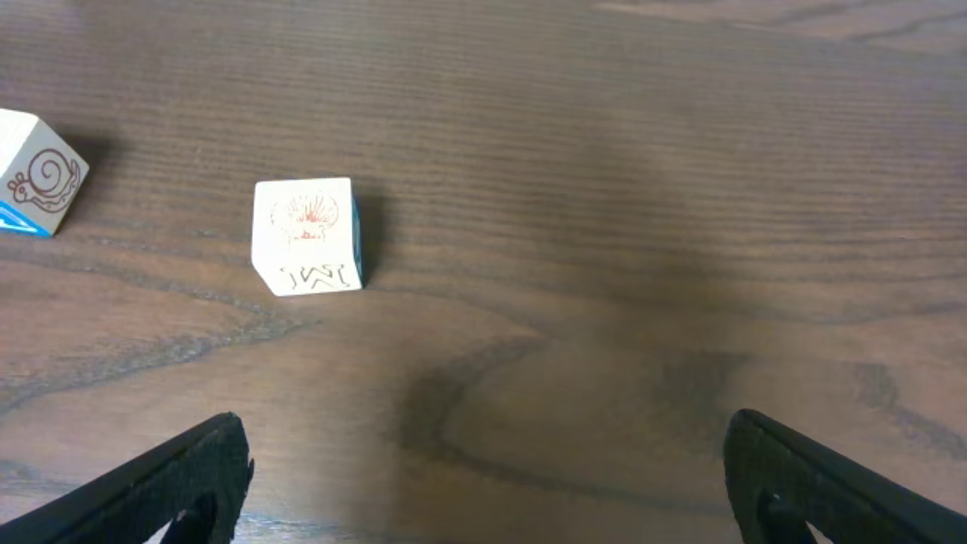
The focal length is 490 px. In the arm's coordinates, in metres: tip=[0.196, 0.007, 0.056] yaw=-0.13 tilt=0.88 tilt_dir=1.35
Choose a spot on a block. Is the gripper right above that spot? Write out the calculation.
Block: at (307, 256)
Spot straight below the gripper: (456, 471)
Gap right in the picture ≈ -0.050 m
Gap up in the picture ≈ 0.059 m
Picture right, in the arm's axes = (cos(yaw), sin(yaw)) = (cos(-0.13), sin(-0.13)) = (0.992, -0.130)
Picture up, in the arm's axes = (-sin(yaw), cos(yaw)) = (0.130, 0.992)
Move = gap right · picture right + gap up · picture up = -0.050 · (0.992, -0.130) + 0.059 · (0.130, 0.992) = (-0.042, 0.065) m
Goal = tip + move = (0.196, 0.007) + (-0.042, 0.065) = (0.154, 0.072) m
Length of the move = √((-0.042)² + 0.065²) = 0.077 m
Lined up (within 0.02 m)? 0.077 ≥ 0.02, so no
